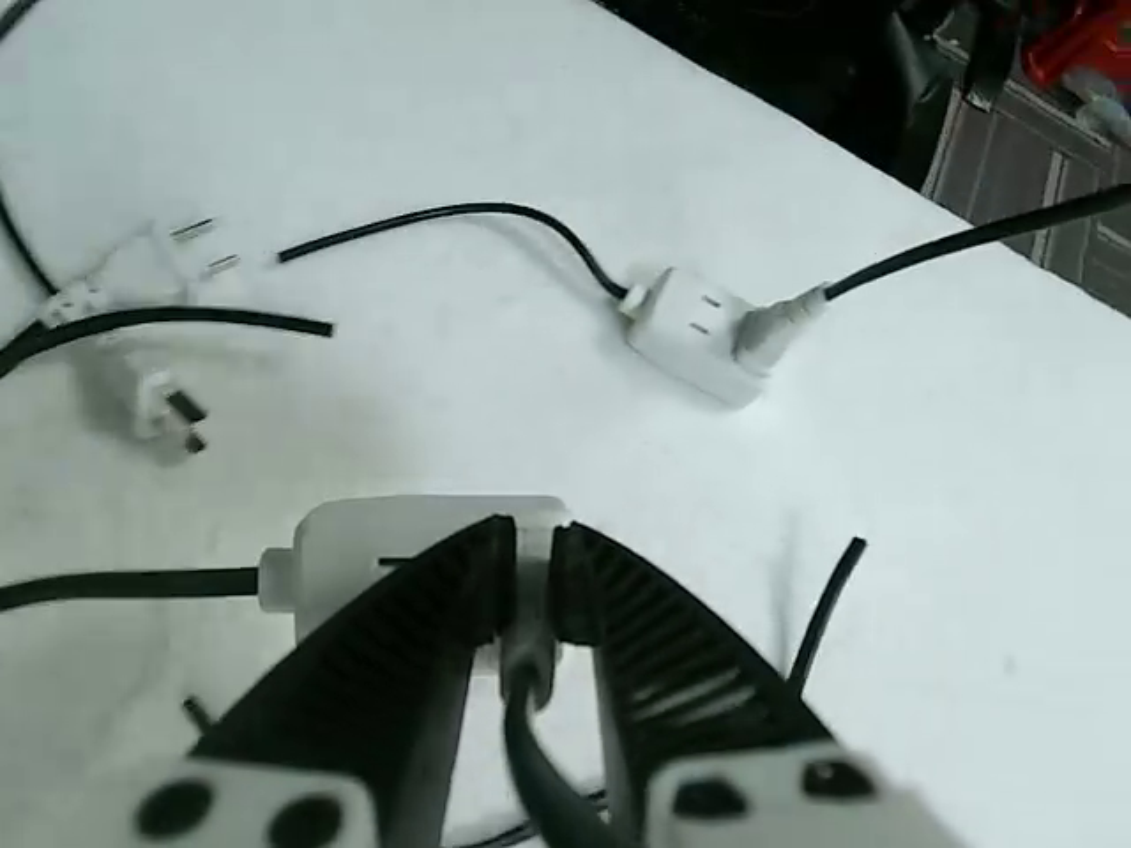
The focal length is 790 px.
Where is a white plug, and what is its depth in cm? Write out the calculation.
Pixel: (720, 343)
Endpoints: (711, 395), (725, 291)
Apparent size = √((725 - 711)² + (395 - 291)²) = 105 px
Real size ≈ 3.5 cm
Distance = focal length × real size / apparent size = 790 × 3.5 / 105 = 26.3 cm
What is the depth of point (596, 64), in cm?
32.0
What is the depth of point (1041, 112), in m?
1.449
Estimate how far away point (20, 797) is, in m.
0.190
